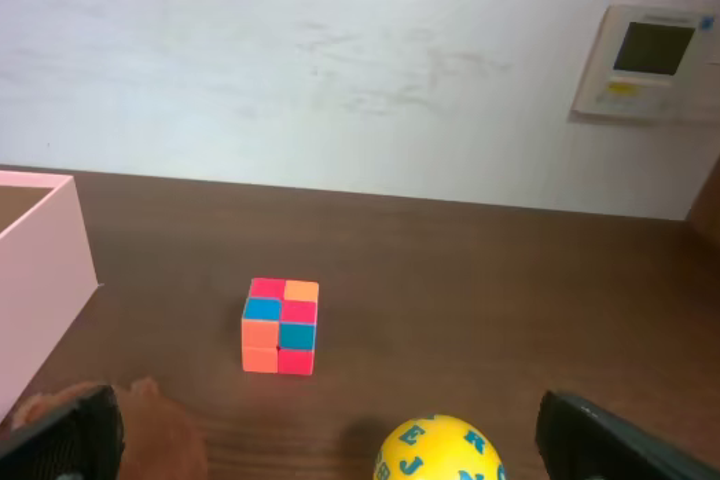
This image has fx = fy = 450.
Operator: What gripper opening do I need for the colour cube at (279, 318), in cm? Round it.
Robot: 5
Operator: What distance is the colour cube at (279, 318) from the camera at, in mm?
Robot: 306
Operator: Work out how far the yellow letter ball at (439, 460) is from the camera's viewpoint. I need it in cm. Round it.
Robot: 21
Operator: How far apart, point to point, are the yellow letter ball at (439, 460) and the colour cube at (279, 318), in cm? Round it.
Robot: 14
